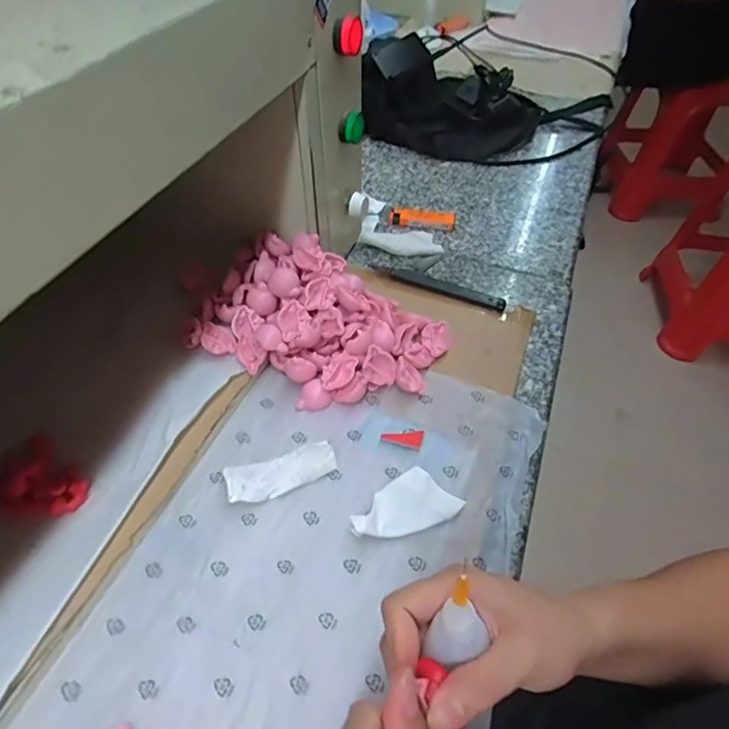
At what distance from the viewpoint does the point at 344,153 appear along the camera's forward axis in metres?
0.486

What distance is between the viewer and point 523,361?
48.7 centimetres

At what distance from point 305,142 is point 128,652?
39.1 cm

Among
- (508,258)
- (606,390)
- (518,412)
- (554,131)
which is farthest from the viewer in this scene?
(606,390)

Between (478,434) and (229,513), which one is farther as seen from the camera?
(478,434)

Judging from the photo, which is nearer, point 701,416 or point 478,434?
point 478,434

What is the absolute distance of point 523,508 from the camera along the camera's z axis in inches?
15.30

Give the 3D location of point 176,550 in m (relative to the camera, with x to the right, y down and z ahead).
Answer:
(-0.133, 0.131, 0.356)

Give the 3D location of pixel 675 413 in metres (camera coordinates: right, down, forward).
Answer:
(1.053, 0.164, 1.702)

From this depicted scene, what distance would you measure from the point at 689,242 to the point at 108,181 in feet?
6.731

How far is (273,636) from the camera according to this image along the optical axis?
32.2 centimetres

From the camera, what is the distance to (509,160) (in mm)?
737

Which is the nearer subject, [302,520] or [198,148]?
[198,148]

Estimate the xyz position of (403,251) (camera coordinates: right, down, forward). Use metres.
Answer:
(0.046, -0.131, 0.582)

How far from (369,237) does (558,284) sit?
0.723 feet

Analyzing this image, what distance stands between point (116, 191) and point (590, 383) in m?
1.734

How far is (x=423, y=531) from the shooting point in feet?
1.195

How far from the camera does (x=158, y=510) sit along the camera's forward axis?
37.1 centimetres

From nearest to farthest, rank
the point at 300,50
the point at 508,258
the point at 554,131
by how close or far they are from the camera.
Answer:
the point at 300,50 → the point at 508,258 → the point at 554,131

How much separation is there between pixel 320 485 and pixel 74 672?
190mm

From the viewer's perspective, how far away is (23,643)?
312 mm

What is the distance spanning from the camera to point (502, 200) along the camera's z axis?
2.225 feet

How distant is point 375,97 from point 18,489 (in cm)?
66.5
